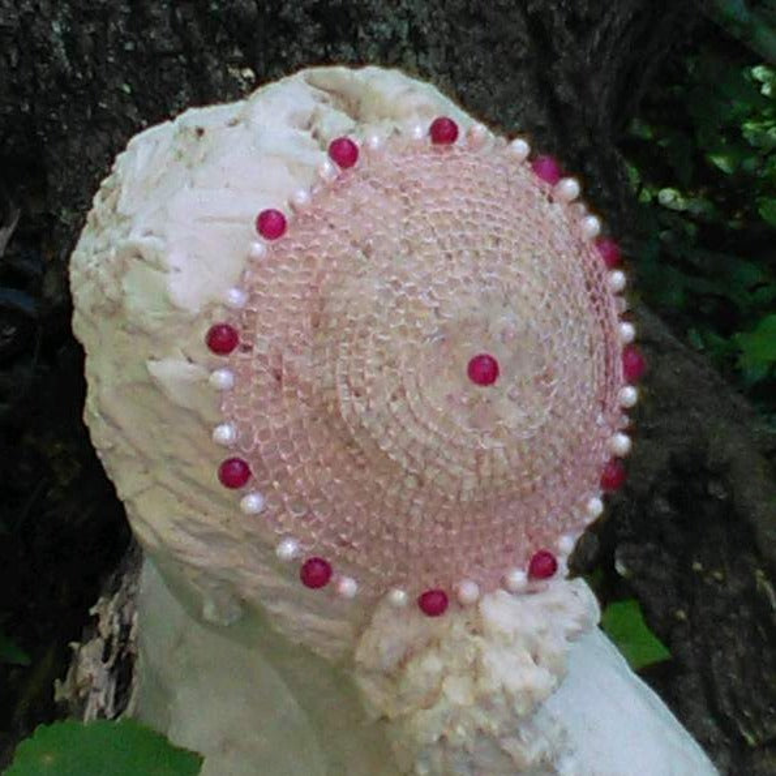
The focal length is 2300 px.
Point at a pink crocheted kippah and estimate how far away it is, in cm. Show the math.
Position in the image: (425, 369)
Edge pixels: (394, 600), (472, 131)
Apparent size = sqrt((472 - 394)**2 + (600 - 131)**2) = 475 px
True size ~ 14.5 cm
Distance = focal length * true size / apparent size = 2300 * 14.5 / 475 = 70.2 cm
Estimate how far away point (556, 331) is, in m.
0.708
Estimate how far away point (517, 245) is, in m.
0.708
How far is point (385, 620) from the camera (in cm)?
71.3
